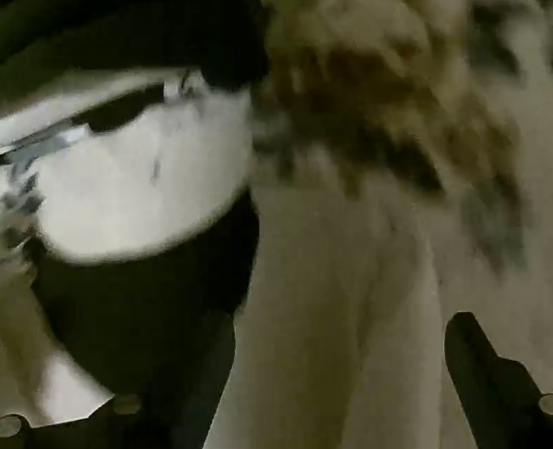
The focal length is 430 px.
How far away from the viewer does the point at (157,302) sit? Approximately 23 centimetres.
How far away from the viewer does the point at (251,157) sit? Approximately 21 centimetres.
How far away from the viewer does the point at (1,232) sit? Approximately 30 centimetres.
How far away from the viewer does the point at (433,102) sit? Approximately 17 centimetres.
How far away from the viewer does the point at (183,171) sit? Approximately 23 centimetres.
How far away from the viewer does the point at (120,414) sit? Approximately 8 centimetres.
